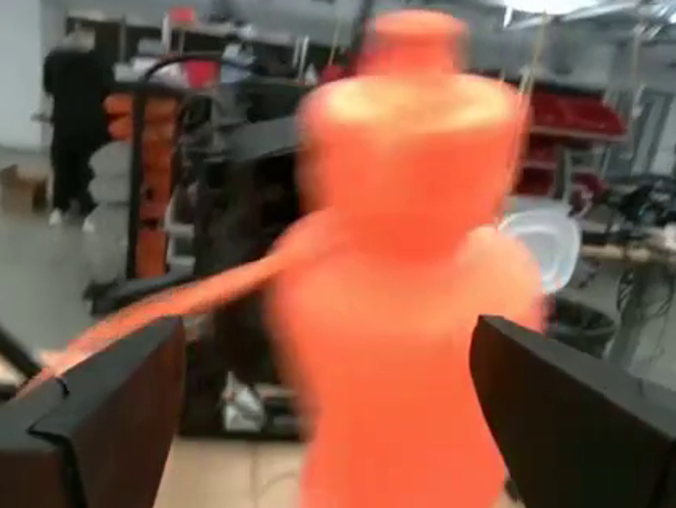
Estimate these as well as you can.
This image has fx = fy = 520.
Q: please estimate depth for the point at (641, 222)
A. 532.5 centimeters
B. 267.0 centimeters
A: B.
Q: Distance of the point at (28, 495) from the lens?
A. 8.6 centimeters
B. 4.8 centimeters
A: B.
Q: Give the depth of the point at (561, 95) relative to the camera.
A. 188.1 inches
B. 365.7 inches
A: A.
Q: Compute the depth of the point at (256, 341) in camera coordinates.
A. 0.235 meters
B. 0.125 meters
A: A.
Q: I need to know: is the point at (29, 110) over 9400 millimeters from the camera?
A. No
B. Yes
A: A.
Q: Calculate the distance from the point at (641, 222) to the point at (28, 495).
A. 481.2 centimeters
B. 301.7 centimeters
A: B.
